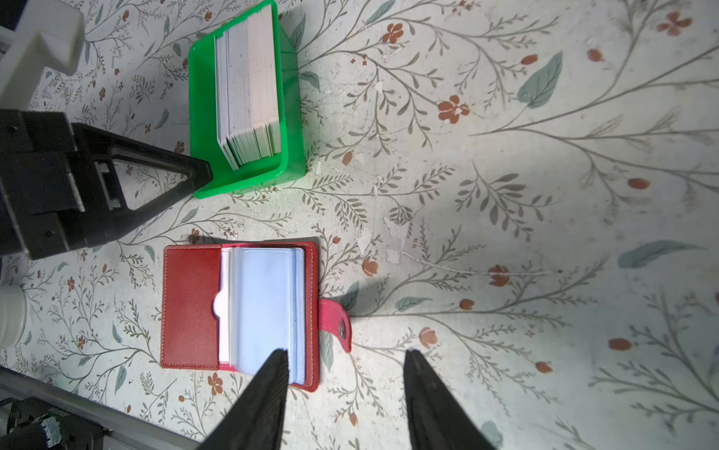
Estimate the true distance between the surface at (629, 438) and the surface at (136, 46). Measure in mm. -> About 559 mm, straight-line.
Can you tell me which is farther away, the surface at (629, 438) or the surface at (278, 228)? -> The surface at (278, 228) is farther.
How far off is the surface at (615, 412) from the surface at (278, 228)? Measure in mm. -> I get 232 mm.
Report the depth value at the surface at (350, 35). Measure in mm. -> Somewhere near 206 mm.
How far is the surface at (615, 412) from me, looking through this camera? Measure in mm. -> It's about 127 mm away.
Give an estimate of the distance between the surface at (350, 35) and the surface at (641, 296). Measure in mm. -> I'd say 243 mm.
